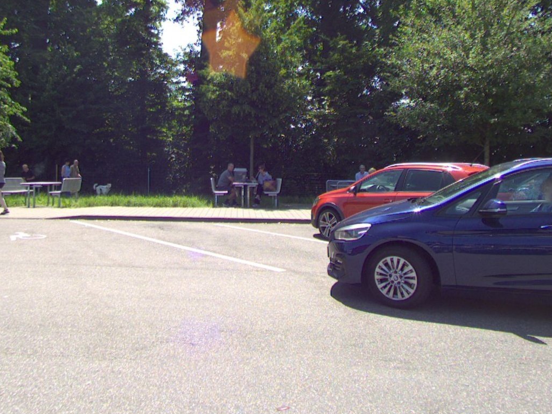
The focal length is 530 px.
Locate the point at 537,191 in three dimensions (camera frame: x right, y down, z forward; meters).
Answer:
(2.44, -0.15, 5.54)

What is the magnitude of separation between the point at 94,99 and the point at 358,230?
2511 cm

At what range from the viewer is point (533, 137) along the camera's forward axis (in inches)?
734

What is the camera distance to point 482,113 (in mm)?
18305

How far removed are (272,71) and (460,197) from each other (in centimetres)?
1318

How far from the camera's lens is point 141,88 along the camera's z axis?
2669cm

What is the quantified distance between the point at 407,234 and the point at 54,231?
7.55 metres

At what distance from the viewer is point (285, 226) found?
40.1ft

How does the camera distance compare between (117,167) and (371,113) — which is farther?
(117,167)

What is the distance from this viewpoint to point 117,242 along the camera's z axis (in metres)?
9.46

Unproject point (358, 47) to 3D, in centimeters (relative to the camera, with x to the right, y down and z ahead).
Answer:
(375, -710, 2515)

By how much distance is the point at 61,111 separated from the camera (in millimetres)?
25819

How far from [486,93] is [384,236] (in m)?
14.2

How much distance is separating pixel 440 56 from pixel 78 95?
56.9 feet

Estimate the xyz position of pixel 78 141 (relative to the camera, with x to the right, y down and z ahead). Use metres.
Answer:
(-9.84, -3.11, 25.42)

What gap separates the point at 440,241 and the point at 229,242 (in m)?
4.72

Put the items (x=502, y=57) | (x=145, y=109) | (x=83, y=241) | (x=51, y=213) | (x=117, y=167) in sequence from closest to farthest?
1. (x=83, y=241)
2. (x=51, y=213)
3. (x=502, y=57)
4. (x=145, y=109)
5. (x=117, y=167)

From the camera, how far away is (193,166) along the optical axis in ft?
87.5

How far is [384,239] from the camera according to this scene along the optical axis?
232 inches

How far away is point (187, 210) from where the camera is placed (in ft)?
46.4

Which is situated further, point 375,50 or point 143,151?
point 143,151

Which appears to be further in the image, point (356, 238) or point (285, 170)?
point (285, 170)

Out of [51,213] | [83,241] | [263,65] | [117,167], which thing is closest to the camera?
[83,241]
